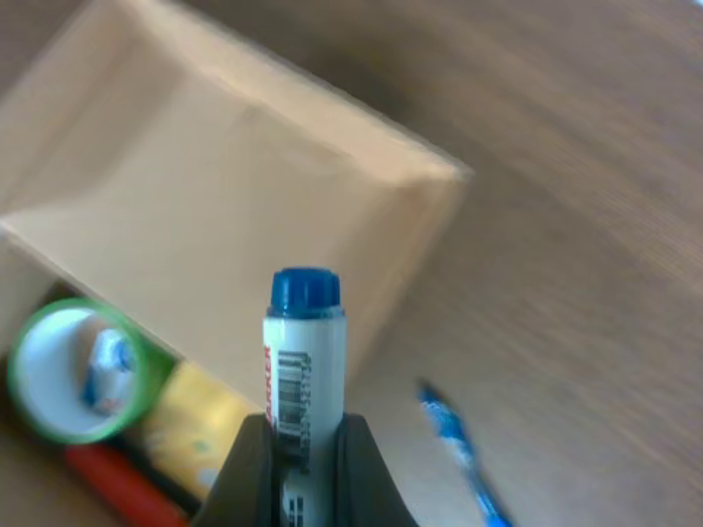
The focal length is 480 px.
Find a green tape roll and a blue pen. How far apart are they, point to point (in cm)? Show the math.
Green tape roll: pixel (50, 353), depth ~ 31.5 cm
Blue pen: pixel (447, 422), depth ~ 30.3 cm
Gap across the image ~ 26.4 cm
Depth gap = 31.5 - 30.3 = 1.2 cm
Distance = sqrt(gap across the image**2 + depth gap**2) = sqrt(26.4**2 + 1.2**2) = 26.4 cm
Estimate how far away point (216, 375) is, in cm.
22.7
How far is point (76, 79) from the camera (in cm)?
24.1
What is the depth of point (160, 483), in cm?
32.4
